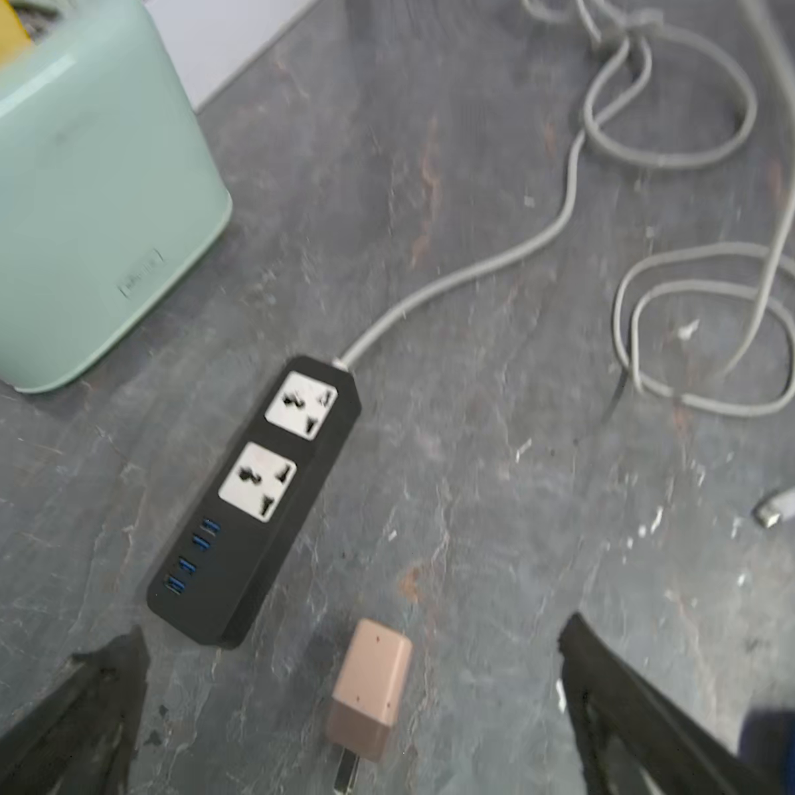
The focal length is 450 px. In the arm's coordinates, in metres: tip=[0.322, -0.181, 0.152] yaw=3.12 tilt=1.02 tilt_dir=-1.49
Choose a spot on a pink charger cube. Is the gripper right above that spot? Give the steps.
Pink charger cube: pixel (370, 688)
Spot straight below the gripper: (392, 669)
Gap right in the image ≈ -0.009 m
Gap up in the image ≈ -0.006 m
Image right, in the arm's axes = (cos(yaw), sin(yaw)) = (cos(3.12), sin(3.12)) = (-1.000, 0.022)
Image up, in the arm's axes = (-sin(yaw), cos(yaw)) = (-0.022, -1.000)
Move = gap right × image right + gap up × image up = -0.009 × (-1.000, 0.022) + (-0.006) × (-0.022, -1.000) = (0.009, 0.006) m
Target = tip + move = (0.322, -0.181) + (0.009, 0.006) = (0.331, -0.175) m
Distance to move = √(0.009² + 0.006²) = 0.011 m
Lined up (within 0.02 m)? 0.011 < 0.02, so yes
